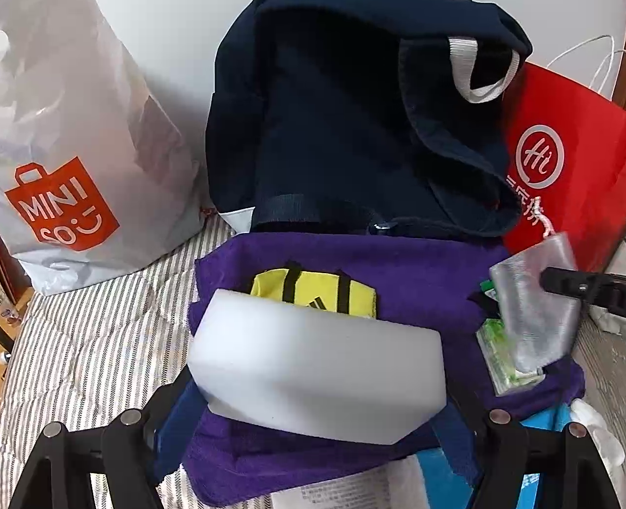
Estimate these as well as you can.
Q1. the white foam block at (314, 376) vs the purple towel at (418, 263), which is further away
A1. The purple towel.

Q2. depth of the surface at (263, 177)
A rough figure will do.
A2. 0.32 meters.

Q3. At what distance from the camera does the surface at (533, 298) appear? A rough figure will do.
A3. 0.18 meters.

